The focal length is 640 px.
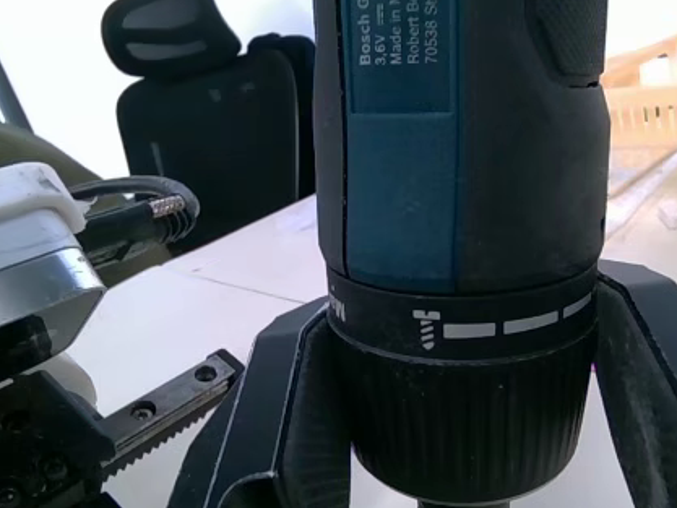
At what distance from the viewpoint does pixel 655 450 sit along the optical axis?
0.064 metres

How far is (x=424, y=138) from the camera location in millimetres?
68

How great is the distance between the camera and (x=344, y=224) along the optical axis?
0.076m

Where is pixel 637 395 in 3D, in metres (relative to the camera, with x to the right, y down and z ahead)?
(0.034, 0.016, 0.069)

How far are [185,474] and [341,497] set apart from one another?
0.023 meters

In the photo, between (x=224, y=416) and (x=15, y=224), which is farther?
(x=15, y=224)

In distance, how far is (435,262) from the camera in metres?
0.071

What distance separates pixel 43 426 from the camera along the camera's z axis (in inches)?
5.55

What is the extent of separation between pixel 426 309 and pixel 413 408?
14 mm

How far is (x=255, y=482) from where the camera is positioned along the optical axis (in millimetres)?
61

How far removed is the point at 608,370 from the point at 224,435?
1.99 inches

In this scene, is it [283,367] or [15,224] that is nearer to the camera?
[283,367]

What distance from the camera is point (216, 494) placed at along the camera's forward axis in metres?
0.061

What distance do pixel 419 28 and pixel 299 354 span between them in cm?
4.0

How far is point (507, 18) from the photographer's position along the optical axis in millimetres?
63

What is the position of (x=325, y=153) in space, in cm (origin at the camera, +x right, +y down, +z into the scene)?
(-0.1, -1.2, 7.6)

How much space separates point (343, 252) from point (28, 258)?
0.059m

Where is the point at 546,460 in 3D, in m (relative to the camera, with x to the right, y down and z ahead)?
(0.028, 0.028, 0.083)

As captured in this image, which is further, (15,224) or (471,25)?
(15,224)

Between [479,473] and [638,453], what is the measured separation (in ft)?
0.068

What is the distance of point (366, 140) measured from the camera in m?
0.071
